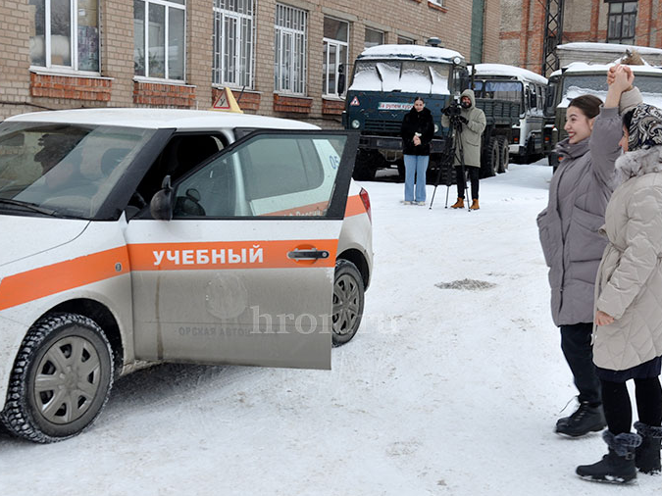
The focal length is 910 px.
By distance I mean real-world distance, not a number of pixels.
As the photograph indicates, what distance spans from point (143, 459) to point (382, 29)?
74.3 feet

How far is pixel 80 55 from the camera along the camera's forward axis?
592 inches

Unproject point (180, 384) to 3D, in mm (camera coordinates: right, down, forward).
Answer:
(-882, 804, 5318)

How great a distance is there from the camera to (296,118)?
21565 mm

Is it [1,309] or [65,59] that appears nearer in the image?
[1,309]

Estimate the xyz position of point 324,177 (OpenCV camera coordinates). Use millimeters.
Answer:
(-40, -405, 5255)

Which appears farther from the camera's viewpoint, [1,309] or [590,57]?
[590,57]

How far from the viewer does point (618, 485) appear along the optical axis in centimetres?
403

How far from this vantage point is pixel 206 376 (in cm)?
550

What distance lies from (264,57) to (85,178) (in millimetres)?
15694

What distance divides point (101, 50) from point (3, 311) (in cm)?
1220

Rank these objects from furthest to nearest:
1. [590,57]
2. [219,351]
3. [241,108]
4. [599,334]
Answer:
1. [590,57]
2. [241,108]
3. [219,351]
4. [599,334]

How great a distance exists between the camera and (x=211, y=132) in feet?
17.2

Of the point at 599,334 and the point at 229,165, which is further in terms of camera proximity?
the point at 229,165

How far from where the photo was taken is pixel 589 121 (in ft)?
14.9

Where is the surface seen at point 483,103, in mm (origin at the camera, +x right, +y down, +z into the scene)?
(3456, -3289, 20702)

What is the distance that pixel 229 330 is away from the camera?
4.71 meters

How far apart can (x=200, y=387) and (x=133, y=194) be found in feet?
4.06

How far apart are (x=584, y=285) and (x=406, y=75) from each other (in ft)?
50.3

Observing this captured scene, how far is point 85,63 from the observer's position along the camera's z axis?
1517cm

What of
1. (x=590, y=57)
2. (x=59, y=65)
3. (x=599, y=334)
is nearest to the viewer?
(x=599, y=334)

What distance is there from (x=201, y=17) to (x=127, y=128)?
13.4 metres

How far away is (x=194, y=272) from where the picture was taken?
4663 mm
